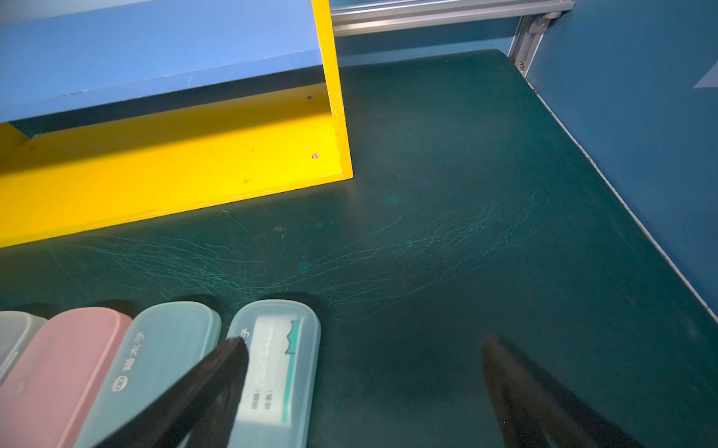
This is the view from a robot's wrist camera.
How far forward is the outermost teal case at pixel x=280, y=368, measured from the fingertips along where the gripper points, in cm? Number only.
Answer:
6.0
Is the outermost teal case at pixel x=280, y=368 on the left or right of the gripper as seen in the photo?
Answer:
left
